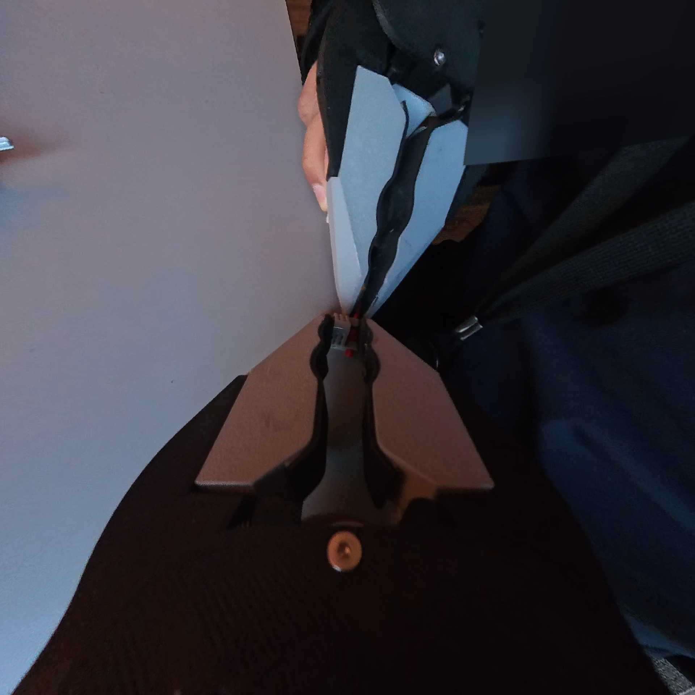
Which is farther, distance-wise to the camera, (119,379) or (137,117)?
(137,117)

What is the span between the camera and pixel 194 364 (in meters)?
0.14

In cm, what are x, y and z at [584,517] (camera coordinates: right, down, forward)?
(10.4, 7.5, 12.8)

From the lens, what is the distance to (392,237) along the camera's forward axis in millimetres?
143

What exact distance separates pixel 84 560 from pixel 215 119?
23.5 centimetres

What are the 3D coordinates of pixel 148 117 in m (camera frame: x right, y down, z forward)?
(-0.118, -0.137, 0.173)

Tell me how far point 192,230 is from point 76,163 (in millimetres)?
74

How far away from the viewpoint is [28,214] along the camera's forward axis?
0.15 meters

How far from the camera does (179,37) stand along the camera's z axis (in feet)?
0.62

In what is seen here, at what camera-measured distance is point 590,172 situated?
0.14 meters

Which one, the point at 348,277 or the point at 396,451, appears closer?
the point at 396,451

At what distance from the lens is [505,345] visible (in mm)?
150

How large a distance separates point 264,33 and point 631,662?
320 mm

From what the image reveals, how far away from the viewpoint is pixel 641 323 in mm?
109

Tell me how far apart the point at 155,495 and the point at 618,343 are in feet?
0.53

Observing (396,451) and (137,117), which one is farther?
(137,117)

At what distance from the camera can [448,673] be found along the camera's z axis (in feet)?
0.12
